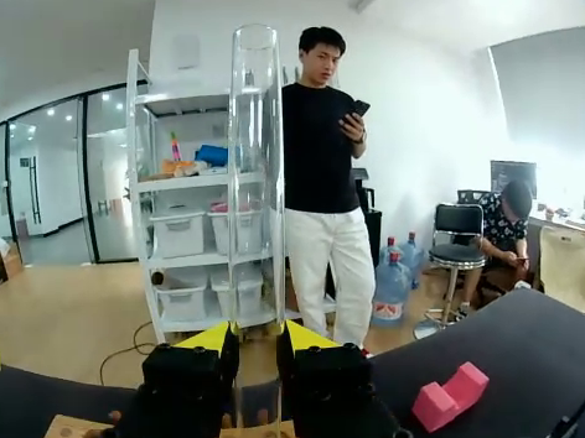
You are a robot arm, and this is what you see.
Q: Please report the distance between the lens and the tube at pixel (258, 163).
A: The tube at pixel (258, 163) sits about 0.094 metres away.
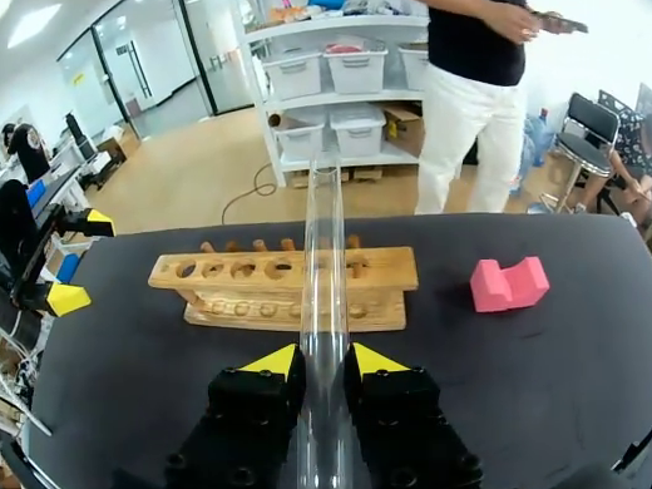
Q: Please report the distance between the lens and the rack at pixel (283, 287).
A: The rack at pixel (283, 287) sits about 0.193 metres away.
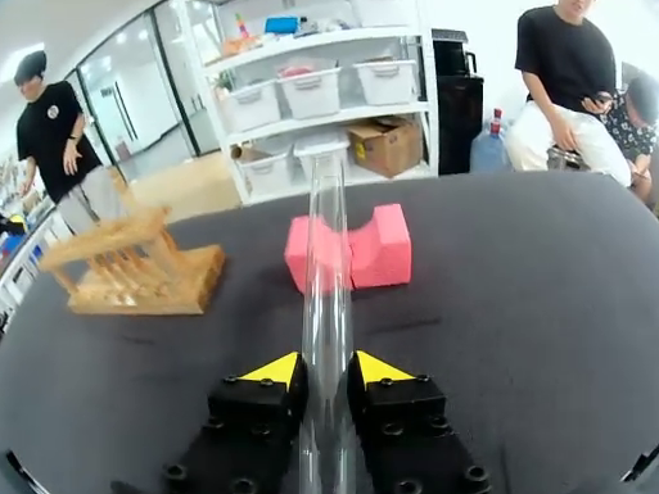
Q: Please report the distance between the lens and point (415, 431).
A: Point (415, 431) sits about 0.061 metres away.
